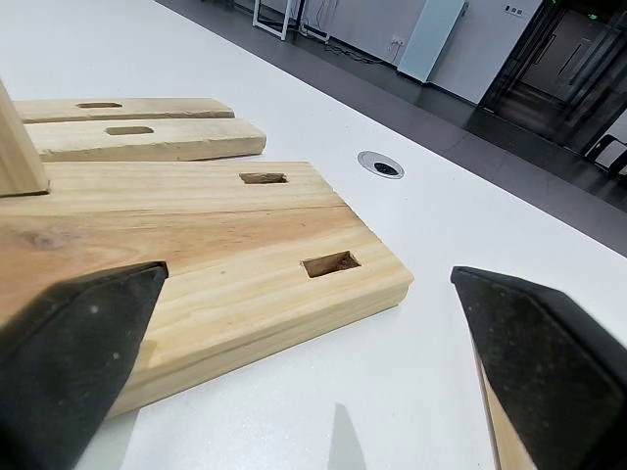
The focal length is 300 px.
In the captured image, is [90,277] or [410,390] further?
[410,390]

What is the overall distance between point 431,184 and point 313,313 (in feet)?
0.863

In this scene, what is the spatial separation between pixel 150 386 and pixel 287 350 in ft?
0.197

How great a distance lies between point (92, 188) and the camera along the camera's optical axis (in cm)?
15.2

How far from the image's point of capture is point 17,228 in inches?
4.77

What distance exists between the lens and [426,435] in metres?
0.137

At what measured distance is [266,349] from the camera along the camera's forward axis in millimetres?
135

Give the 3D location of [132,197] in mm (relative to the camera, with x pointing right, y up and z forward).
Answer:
(-94, 28, 156)

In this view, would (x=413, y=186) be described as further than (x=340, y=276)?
Yes

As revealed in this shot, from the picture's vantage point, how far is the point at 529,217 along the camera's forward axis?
1.139 feet

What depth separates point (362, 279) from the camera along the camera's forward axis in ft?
0.524

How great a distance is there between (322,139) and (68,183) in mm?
254

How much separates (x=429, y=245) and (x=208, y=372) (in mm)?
199

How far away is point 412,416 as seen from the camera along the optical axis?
141 mm

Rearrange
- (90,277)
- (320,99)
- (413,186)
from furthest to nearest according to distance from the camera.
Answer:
(320,99) > (413,186) > (90,277)

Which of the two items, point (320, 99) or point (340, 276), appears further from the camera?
point (320, 99)

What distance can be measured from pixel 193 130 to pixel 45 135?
0.091 meters

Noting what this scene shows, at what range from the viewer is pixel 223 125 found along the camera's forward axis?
252 mm

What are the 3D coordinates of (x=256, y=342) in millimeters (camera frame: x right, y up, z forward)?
(-24, -39, 127)

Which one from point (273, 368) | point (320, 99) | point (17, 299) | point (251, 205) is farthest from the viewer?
point (320, 99)

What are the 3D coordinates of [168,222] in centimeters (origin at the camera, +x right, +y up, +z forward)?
(-7.3, 1.5, 15.0)

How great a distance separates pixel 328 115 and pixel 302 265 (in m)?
0.320

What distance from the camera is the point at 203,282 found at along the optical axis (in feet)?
0.428
